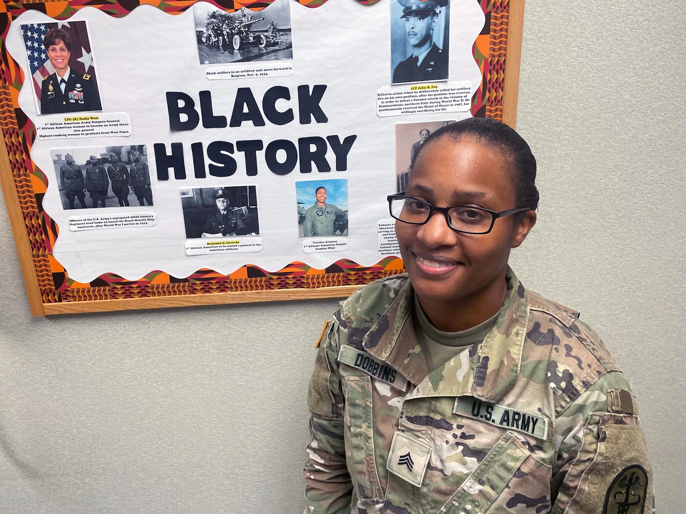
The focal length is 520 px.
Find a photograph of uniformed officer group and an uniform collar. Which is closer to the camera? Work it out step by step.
Photograph of uniformed officer group: pixel (104, 176), depth ~ 78.5 cm
Uniform collar: pixel (466, 366), depth ~ 59.4 cm
Comparison: 59.4 < 78.5
Closer to the camera: uniform collar
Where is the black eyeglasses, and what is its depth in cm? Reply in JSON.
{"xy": [451, 214], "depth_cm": 54.5}
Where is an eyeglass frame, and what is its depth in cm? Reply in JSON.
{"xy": [447, 209], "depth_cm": 53.7}
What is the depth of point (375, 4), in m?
0.721
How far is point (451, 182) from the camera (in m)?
0.531
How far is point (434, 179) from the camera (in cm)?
54.2
